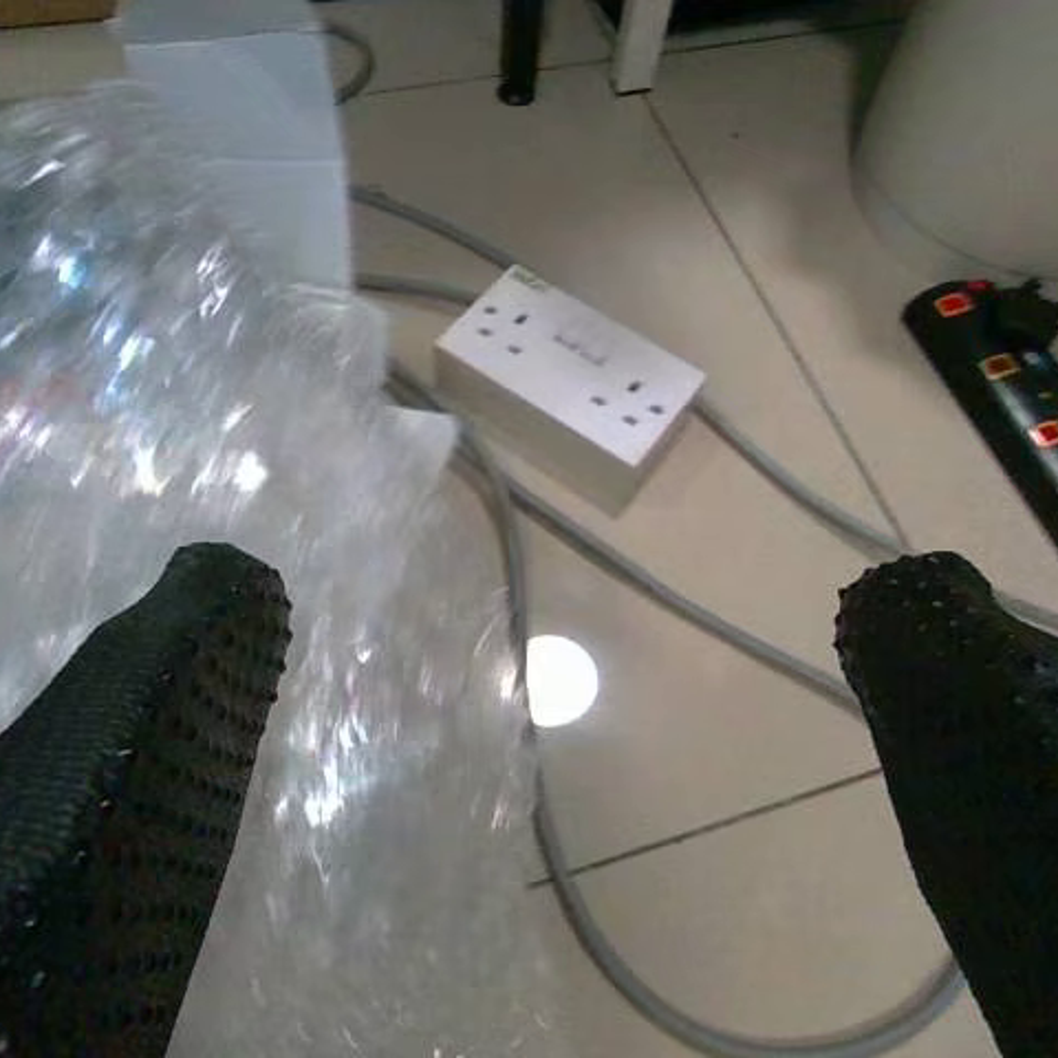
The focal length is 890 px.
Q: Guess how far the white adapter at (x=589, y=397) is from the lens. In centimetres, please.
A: ~50.3 centimetres
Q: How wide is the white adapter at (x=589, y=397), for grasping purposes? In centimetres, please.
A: ~9.5 centimetres
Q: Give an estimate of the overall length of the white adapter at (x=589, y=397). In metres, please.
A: ~0.143 metres
